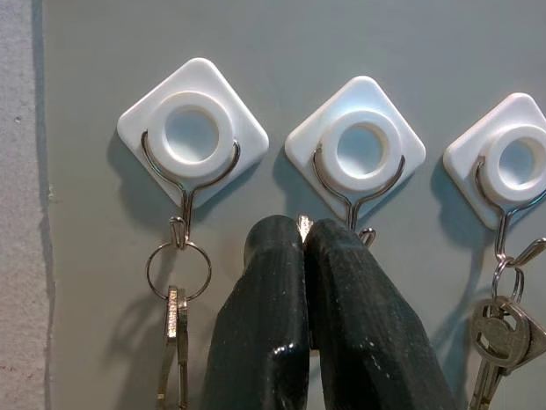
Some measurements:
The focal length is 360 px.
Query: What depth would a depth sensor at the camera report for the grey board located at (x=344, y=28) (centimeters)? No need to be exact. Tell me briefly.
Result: Roughly 12 cm.
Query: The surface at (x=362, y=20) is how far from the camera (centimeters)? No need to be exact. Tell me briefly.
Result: It's 12 cm away.
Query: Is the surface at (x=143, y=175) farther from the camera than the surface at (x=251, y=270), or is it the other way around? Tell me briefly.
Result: Looks like the surface at (x=143, y=175).
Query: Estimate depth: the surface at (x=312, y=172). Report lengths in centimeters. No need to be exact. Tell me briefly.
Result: Around 13 cm.
